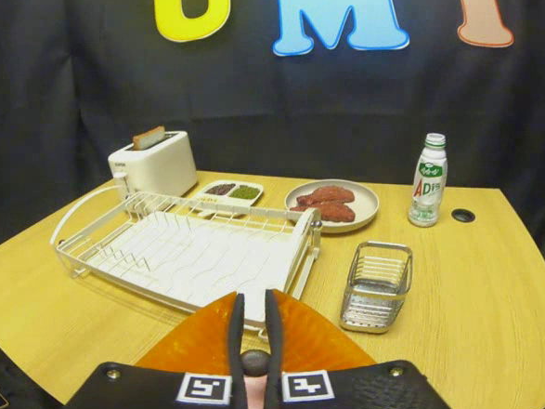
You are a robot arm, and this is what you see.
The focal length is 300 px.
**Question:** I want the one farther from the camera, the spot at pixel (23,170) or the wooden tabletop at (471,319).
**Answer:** The spot at pixel (23,170) is farther.

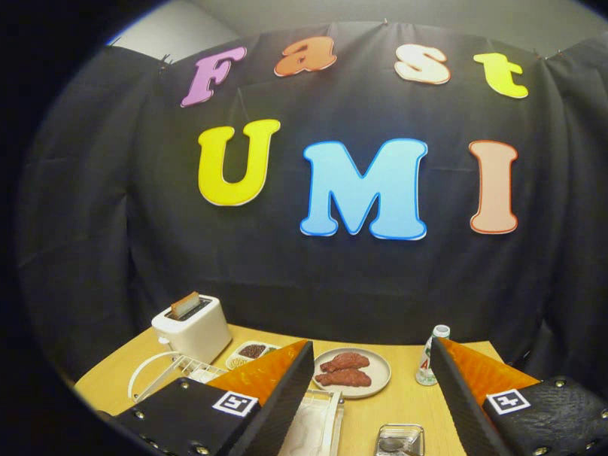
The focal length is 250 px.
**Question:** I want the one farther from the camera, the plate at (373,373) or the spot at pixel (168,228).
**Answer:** The spot at pixel (168,228) is farther.

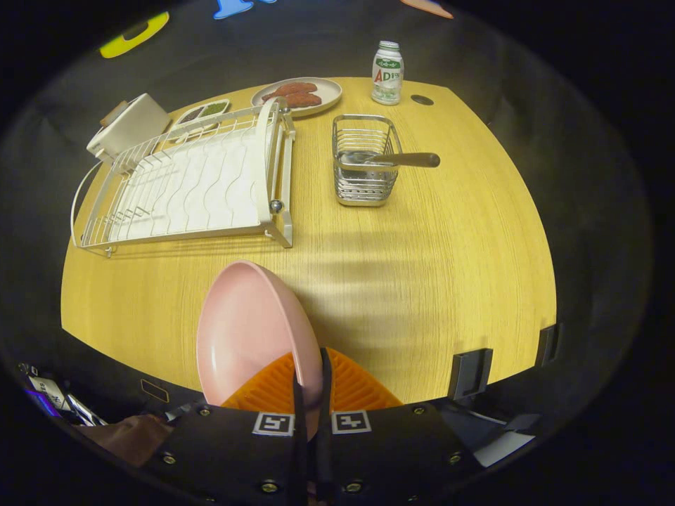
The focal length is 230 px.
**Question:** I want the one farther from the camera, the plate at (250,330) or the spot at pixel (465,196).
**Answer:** The spot at pixel (465,196) is farther.

